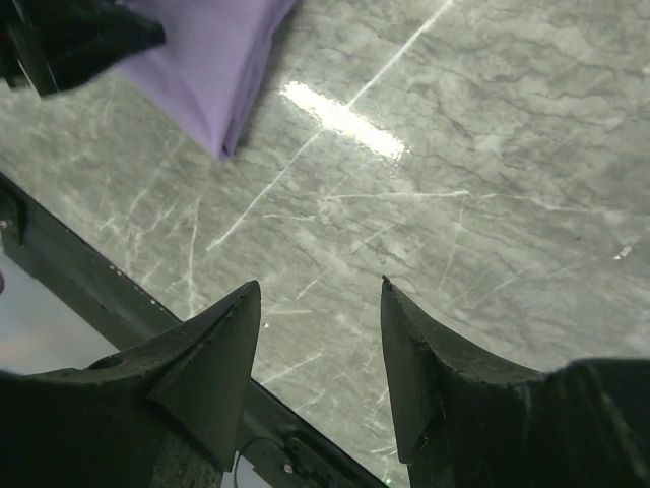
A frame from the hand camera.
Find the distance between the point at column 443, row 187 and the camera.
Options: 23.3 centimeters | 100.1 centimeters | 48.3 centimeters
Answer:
23.3 centimeters
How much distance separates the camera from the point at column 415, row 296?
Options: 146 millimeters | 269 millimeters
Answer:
269 millimeters
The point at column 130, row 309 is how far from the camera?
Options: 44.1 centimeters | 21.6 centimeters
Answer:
44.1 centimeters
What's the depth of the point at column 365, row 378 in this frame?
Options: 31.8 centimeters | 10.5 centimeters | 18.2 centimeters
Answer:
31.8 centimeters
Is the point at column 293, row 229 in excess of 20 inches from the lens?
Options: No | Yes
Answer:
No
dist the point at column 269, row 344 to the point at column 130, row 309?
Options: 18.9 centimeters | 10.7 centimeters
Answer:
18.9 centimeters
